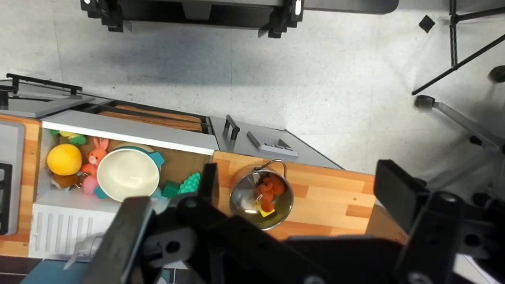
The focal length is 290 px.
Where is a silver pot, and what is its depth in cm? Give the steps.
Position in the image: (241, 199)
Endpoints: (250, 172), (275, 226)
Span in pixels = √((275 - 250)² + (226 - 172)²) = 60 px
True span ≈ 12.5 cm
Distance from the camera = focal length · true span / span in pixels = 290 · 12.5 / 60 = 60.4 cm
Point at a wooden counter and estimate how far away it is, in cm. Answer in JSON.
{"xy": [328, 197], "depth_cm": 66.7}
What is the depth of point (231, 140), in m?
0.756
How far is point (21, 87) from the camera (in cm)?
85.0
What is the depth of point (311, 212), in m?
0.670
